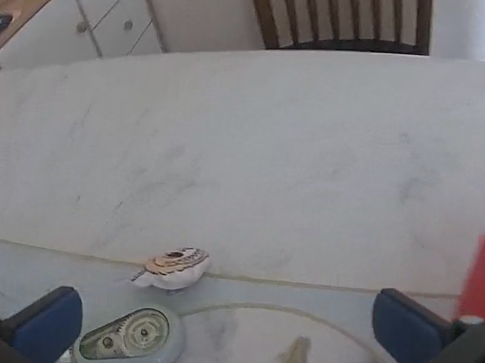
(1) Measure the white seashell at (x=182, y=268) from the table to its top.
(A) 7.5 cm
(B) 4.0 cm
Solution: (B) 4.0 cm
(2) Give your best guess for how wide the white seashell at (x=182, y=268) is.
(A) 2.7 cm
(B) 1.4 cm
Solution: (A) 2.7 cm
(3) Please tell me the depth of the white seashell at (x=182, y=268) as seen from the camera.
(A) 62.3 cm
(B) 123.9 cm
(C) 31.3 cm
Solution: (C) 31.3 cm
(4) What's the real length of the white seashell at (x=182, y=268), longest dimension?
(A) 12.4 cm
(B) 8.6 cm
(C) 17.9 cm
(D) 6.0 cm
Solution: (D) 6.0 cm
